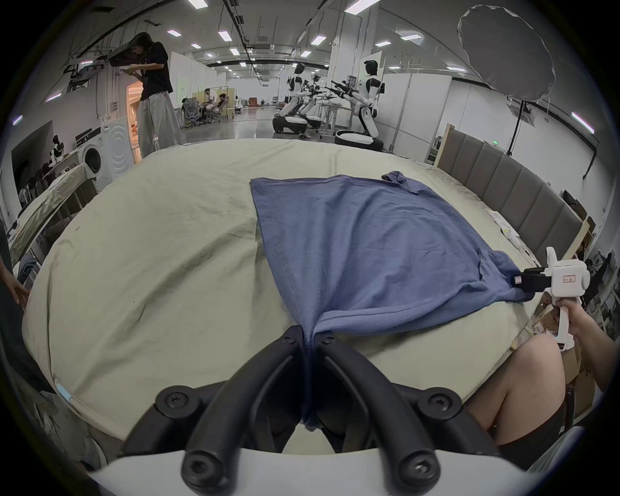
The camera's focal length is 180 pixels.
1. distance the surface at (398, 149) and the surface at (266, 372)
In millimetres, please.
Roughly 3903 millimeters
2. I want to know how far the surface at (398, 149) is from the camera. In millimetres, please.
Roughly 2960 millimeters
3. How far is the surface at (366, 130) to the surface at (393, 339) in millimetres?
Roughly 2965 millimeters
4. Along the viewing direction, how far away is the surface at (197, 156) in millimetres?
Roughly 594 millimeters
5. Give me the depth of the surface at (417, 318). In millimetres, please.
Roughly 186 millimeters
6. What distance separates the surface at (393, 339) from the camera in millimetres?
Roughly 187 millimeters
